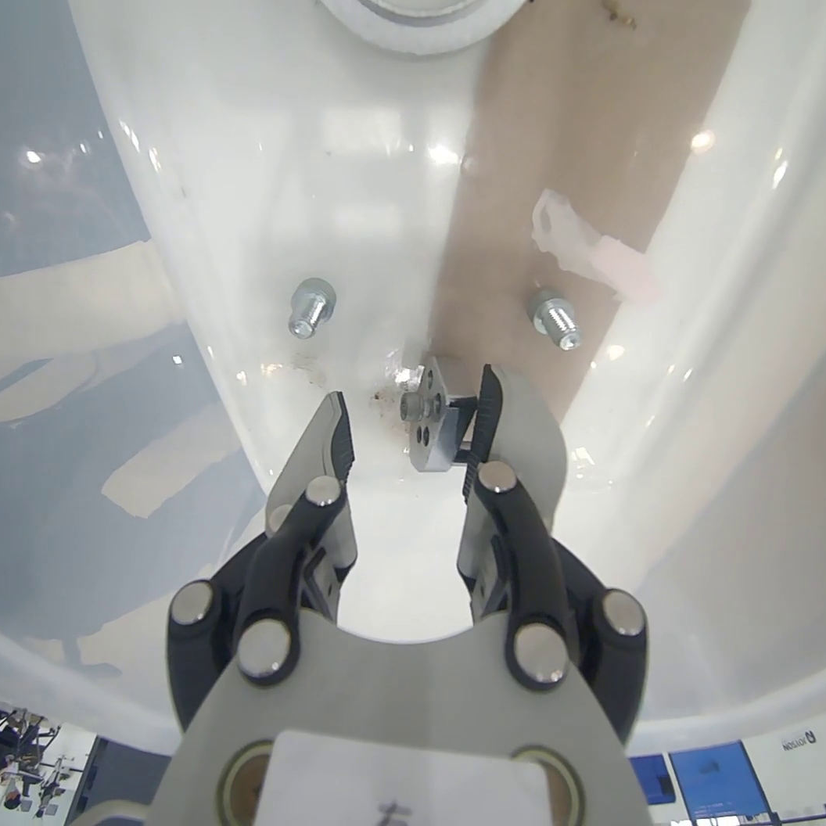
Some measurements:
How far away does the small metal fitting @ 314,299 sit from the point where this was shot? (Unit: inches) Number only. 4
